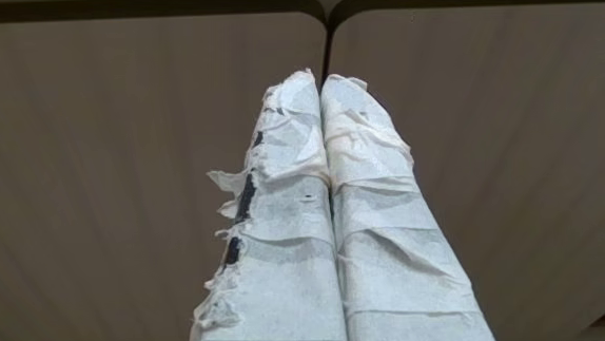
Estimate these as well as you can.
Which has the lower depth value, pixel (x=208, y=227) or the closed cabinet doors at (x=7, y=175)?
The closed cabinet doors at (x=7, y=175).
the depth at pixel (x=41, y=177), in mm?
503 mm.
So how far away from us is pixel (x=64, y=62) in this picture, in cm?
39.0 cm.
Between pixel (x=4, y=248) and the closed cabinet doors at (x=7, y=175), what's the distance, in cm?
14.2 cm.
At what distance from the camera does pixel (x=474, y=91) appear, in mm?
454 mm.
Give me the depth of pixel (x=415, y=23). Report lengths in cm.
38.9 cm.
